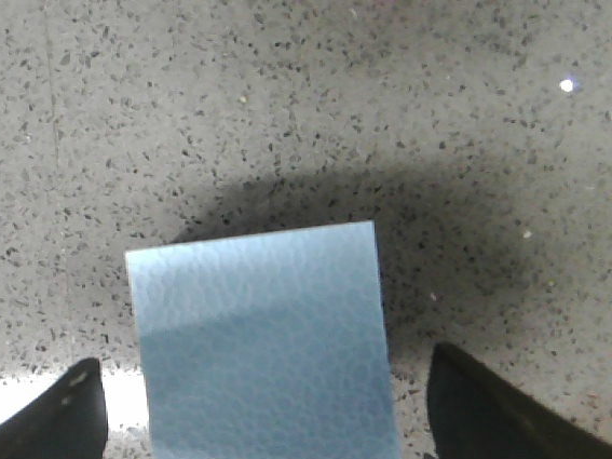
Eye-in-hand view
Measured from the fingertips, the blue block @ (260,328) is 17mm away.
